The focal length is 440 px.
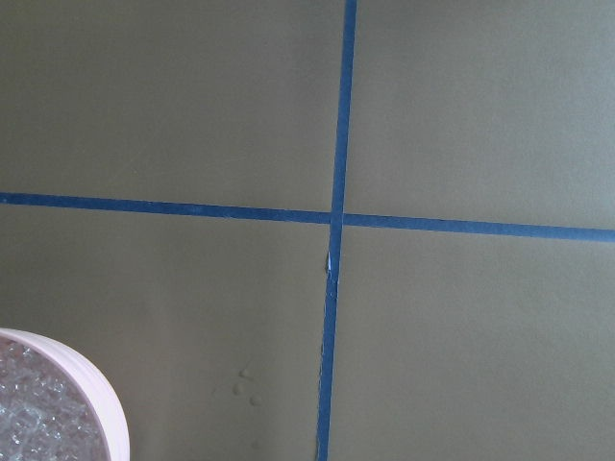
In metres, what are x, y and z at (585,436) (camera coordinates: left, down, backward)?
(-0.226, 0.170, -0.361)

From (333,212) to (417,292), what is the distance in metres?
0.097

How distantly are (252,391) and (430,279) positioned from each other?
0.175m

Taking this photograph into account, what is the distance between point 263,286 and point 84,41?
0.271 m

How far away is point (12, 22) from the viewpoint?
399 millimetres

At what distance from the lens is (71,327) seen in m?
0.376

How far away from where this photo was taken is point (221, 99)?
0.389 m

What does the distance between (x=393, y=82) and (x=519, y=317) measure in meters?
0.226

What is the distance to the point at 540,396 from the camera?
0.364 m

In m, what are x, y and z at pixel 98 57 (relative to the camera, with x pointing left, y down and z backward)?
(0.187, -0.153, -0.395)

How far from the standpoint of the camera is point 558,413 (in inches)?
14.28

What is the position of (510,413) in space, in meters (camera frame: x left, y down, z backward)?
(-0.166, 0.151, -0.364)

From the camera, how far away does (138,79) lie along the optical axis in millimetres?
392

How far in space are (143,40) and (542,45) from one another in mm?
351

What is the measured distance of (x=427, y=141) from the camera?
382 millimetres

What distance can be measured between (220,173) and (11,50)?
22.2cm

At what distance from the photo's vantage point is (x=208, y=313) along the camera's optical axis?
375mm

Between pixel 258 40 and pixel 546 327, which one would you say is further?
pixel 258 40

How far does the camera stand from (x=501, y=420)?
363 millimetres
